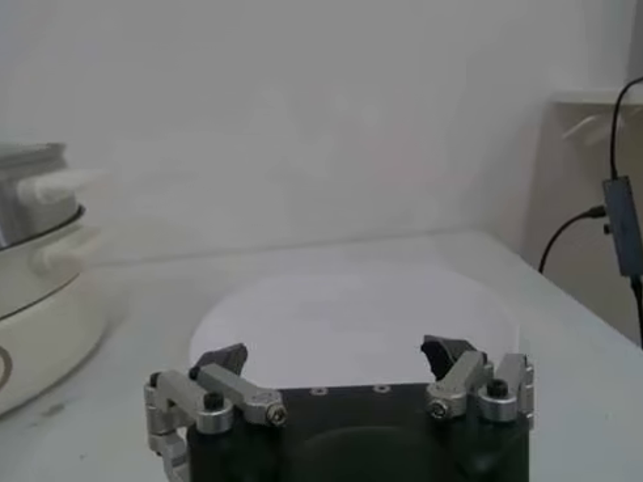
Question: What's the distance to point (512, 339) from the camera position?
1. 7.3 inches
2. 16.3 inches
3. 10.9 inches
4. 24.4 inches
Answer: 2

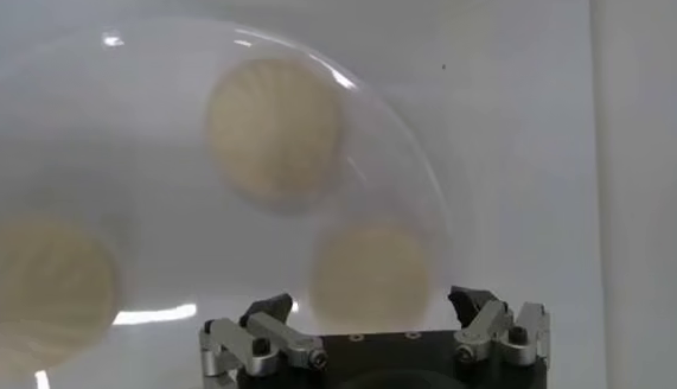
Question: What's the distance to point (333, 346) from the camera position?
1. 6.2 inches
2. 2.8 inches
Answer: 1

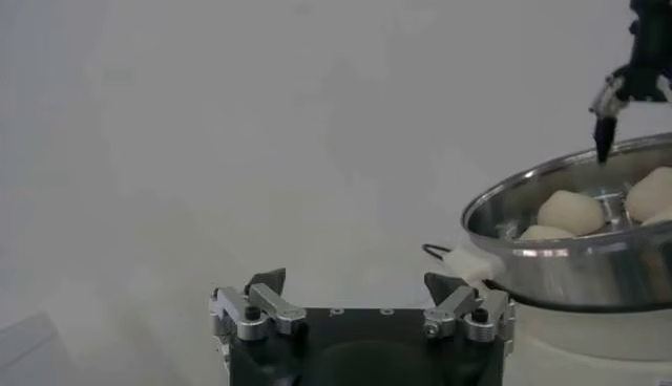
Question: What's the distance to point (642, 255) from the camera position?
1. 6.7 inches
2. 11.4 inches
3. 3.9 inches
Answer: 2

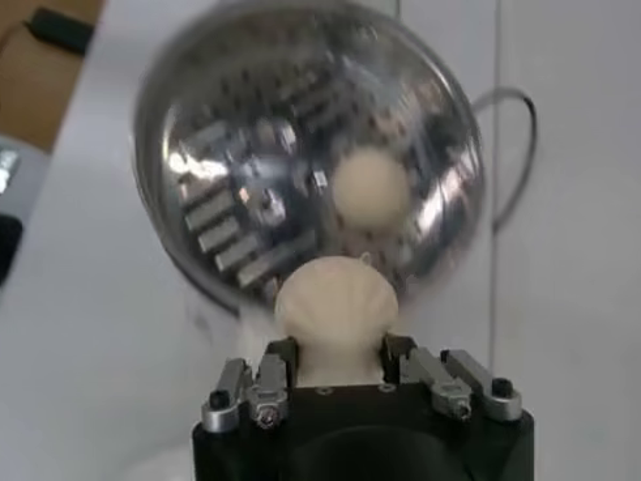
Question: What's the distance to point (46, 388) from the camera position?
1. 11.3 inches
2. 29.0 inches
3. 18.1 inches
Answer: 3

